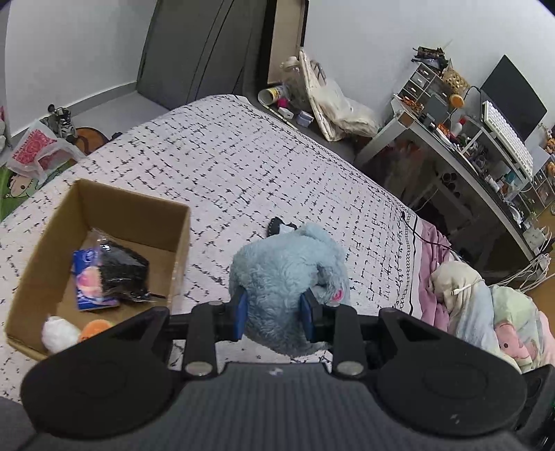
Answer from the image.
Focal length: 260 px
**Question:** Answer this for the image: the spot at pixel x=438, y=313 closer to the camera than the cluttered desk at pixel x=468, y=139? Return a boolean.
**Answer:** true

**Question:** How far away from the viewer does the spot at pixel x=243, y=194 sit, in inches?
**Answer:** About 17.7 in from the camera.

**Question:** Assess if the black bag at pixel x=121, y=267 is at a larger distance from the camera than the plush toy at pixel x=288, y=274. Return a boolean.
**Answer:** true

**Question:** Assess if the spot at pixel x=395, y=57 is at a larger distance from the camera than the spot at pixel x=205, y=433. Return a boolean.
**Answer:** true

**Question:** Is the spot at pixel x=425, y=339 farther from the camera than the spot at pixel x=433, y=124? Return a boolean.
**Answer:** false

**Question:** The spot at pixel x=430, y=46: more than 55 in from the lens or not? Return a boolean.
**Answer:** false

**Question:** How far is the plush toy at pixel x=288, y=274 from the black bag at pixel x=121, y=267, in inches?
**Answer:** My estimate is 8.2 in.

